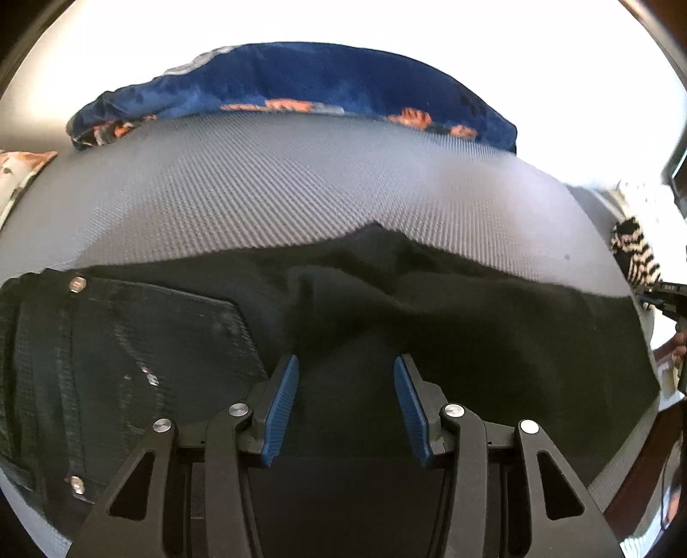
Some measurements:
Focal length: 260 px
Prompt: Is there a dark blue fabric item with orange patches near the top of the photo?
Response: Yes, a dark blue fabric item with orange patches lies near the top.

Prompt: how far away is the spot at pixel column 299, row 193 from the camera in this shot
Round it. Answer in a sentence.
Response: In this image, the depth of the spot at pixel column 299, row 193 is roughly 23 cm.

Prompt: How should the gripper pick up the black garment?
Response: It should pinch a raised fold of the fabric gently and lift slowly so that the cloth does not snag.

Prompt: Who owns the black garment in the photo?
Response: The photo cannot show that.

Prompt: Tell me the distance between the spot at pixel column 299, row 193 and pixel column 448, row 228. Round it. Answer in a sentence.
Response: The estimated distance from pixel column 448, row 228 to the spot at pixel column 299, row 193 is 15 cm.

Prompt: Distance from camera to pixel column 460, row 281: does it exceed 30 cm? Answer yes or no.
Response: No.

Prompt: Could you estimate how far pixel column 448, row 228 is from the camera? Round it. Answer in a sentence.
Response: The distance from the camera to pixel column 448, row 228 comes out to 24 cm.

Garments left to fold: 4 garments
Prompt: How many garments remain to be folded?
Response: 4 garments

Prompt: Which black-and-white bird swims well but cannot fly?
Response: The penguin

